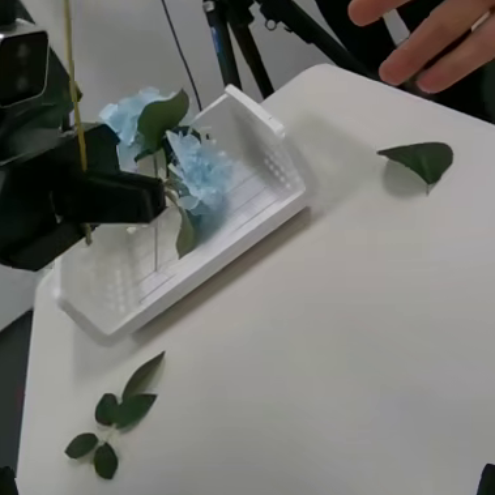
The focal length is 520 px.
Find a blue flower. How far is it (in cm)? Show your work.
Position in the image: (205, 176)
Endpoints: (199, 140), (205, 213)
Apparent size = √((205 - 199)² + (213 - 140)²) = 73 px
Actual size ≈ 10.9 cm
Distance from the camera = focal length · actual size / apparent size = 520 · 10.9 / 73 = 77.6 cm
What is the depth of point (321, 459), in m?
0.429
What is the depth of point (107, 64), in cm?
231.5
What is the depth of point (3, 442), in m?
2.106
